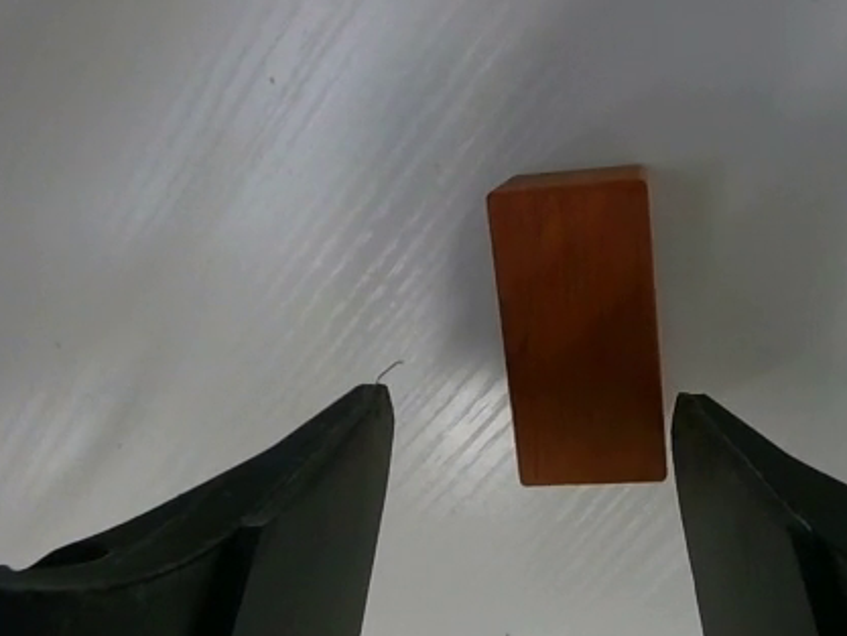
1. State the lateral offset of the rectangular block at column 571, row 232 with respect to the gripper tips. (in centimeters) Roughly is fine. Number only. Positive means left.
-1
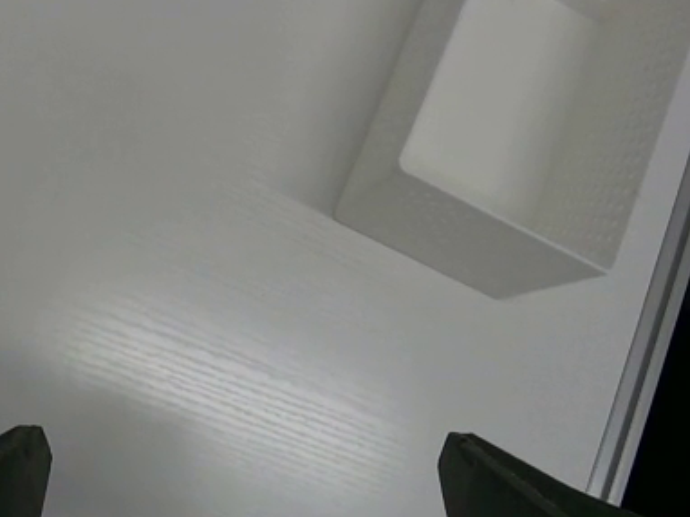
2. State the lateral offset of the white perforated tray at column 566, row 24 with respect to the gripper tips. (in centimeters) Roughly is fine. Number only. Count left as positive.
-21
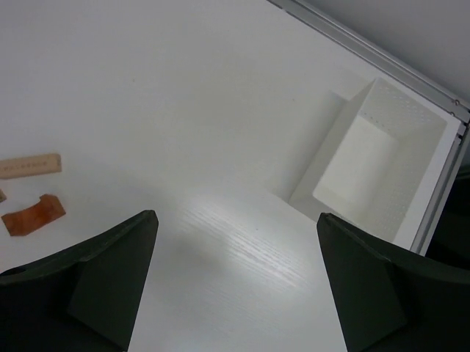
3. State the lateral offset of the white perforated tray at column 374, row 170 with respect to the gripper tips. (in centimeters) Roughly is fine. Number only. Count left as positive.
-23
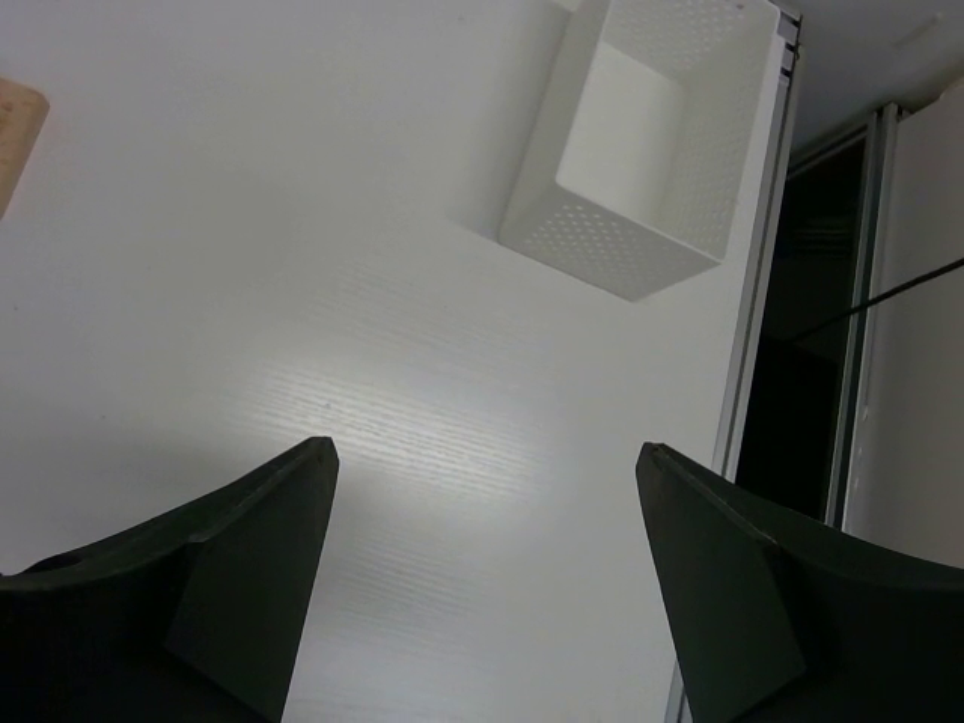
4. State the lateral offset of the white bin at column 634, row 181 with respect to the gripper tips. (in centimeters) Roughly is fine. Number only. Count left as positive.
-12
